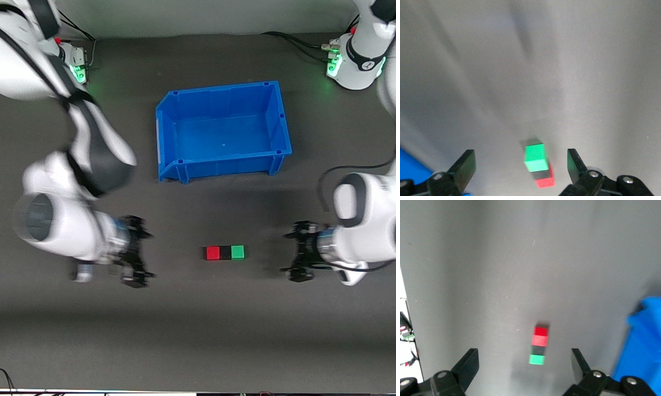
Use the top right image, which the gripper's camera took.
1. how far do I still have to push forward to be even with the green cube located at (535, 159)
That'd be 10.5 cm.
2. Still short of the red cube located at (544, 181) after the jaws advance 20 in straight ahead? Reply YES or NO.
NO
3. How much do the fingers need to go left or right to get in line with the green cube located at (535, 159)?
1.7 cm right.
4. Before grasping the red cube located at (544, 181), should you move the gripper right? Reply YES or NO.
YES
